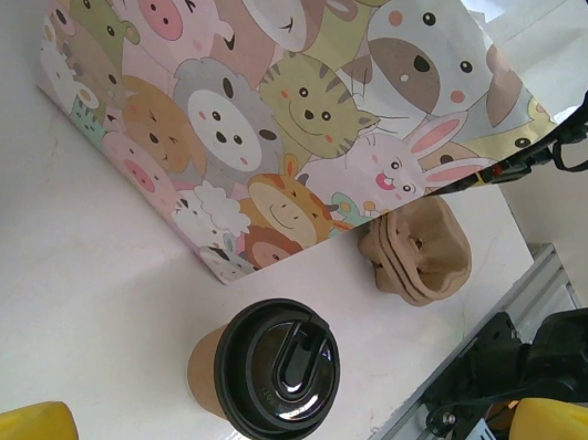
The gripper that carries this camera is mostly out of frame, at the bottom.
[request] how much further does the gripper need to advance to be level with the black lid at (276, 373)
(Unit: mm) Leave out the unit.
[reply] 131
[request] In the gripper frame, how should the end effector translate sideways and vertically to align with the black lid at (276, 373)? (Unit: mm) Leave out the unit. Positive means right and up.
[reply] -8, -97
